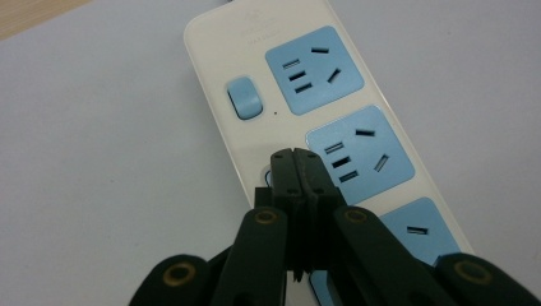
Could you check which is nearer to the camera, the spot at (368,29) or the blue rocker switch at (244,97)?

blue rocker switch at (244,97)

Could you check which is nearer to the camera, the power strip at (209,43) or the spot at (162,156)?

power strip at (209,43)

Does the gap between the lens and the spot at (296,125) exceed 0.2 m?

No.

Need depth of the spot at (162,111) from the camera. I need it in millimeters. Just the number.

153

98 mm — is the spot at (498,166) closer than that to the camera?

No.

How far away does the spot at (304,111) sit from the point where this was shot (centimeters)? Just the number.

11.6

